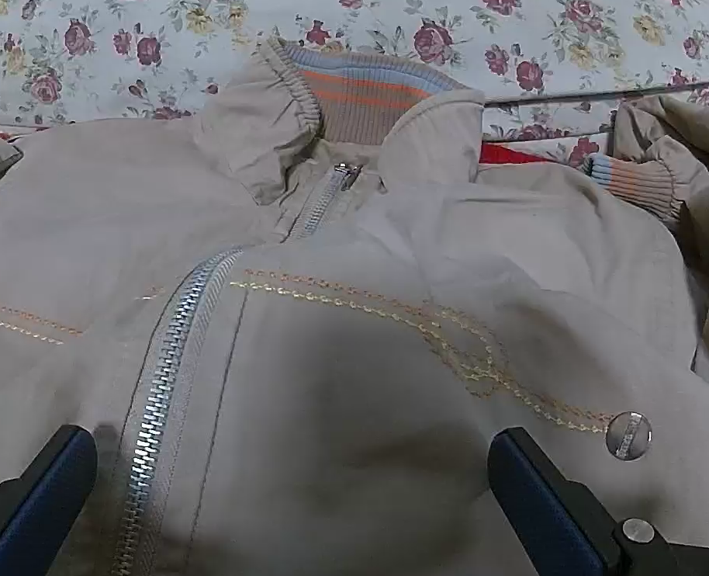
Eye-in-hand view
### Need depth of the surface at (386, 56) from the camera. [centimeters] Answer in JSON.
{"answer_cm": 27.6}

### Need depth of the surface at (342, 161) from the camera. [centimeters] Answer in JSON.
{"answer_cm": 27.6}

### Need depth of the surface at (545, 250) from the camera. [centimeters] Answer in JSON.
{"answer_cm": 18.9}

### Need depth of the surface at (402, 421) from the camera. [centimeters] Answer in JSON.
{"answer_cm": 12.4}

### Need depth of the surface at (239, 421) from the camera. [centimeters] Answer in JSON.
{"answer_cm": 11.9}

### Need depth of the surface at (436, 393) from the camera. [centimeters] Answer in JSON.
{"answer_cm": 12.8}

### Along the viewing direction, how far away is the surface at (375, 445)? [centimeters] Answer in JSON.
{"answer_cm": 12.0}

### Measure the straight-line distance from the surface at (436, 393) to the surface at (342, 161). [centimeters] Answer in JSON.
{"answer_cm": 18.2}

